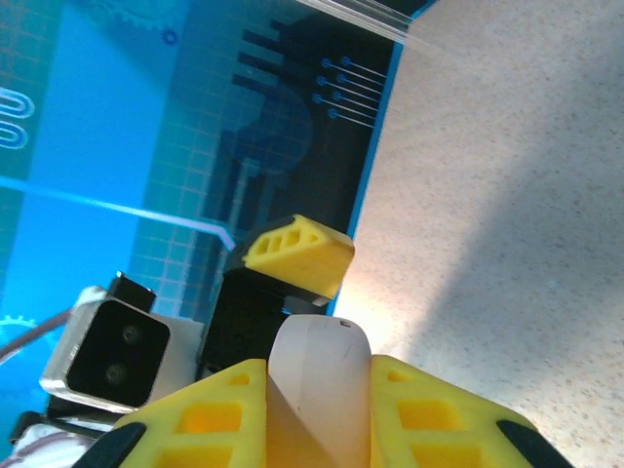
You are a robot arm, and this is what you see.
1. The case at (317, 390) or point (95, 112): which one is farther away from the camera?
Farther: point (95, 112)
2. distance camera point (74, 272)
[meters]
About 0.700 m from the camera.
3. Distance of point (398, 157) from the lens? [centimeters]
Approximately 65.6 cm.
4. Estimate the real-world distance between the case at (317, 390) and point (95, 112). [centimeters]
Around 76.2 cm.
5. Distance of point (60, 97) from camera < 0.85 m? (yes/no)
yes
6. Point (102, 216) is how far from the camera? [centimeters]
It's roughly 70.2 cm from the lens.
